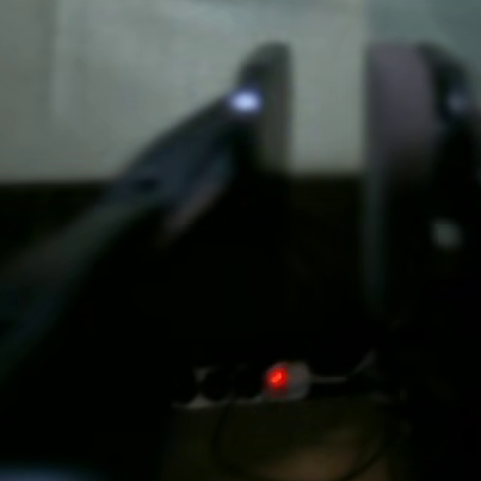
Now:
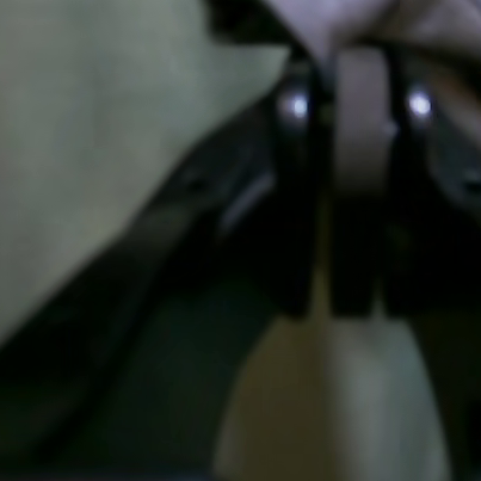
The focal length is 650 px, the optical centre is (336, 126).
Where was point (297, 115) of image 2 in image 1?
on the gripper
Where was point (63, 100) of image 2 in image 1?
out of view
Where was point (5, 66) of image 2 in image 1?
out of view
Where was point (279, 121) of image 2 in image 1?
on the gripper
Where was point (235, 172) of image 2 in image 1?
on the gripper
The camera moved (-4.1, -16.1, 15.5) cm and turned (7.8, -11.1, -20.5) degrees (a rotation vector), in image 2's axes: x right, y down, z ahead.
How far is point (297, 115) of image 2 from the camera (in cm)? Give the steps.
Same point in image 1: it moves with the camera, so can't triangulate
Depth by eye ≈ 9.7 cm
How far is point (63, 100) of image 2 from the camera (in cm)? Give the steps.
Same point in image 1: out of view, so can't triangulate
Depth by eye ≈ 17.7 cm
